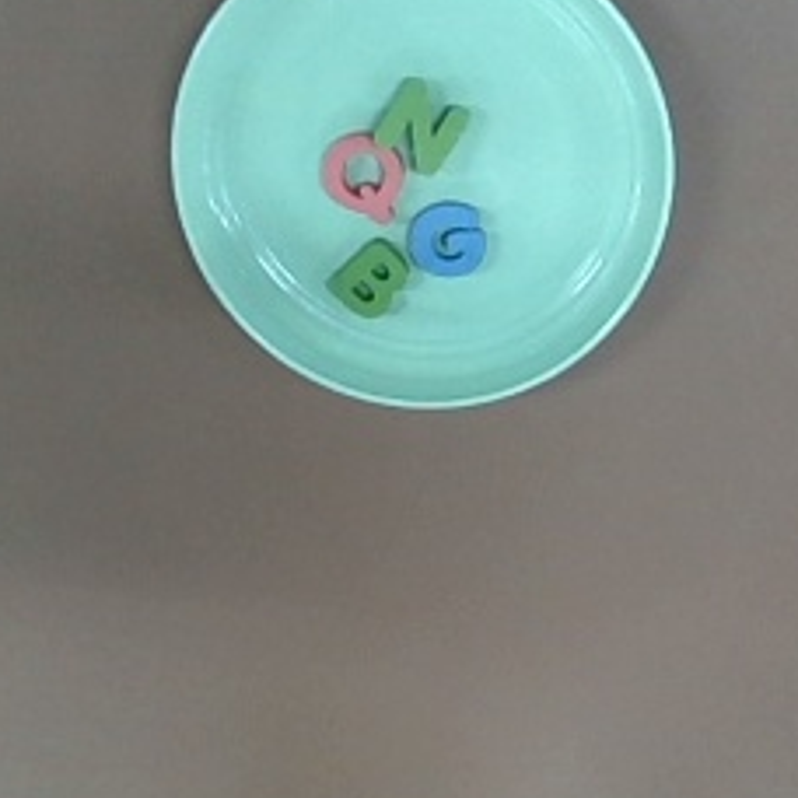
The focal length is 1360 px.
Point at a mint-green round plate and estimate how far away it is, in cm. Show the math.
Position in the image: (369, 8)
Opposite edges: (173, 161), (670, 161)
Apparent size = 670 - 173 = 497 px
True size ≈ 19.6 cm
Distance = focal length × true size / apparent size = 1360 × 19.6 / 497 = 53.6 cm
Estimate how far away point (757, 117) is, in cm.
55.1
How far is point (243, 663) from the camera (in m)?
0.65
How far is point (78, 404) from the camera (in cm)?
60.0
